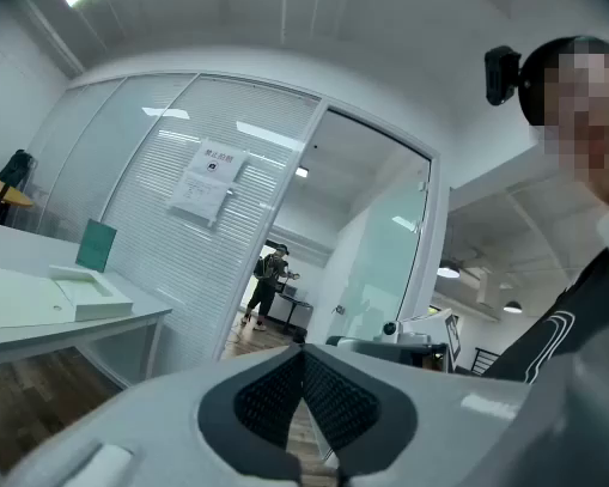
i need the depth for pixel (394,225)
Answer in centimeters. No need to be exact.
142 cm
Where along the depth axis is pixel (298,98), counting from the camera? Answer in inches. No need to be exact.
45 in
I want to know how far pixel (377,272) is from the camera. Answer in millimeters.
1404 mm
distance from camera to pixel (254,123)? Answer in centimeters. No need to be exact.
106 cm
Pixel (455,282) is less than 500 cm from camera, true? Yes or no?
Yes
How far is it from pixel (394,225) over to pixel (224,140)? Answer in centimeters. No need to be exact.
141 cm
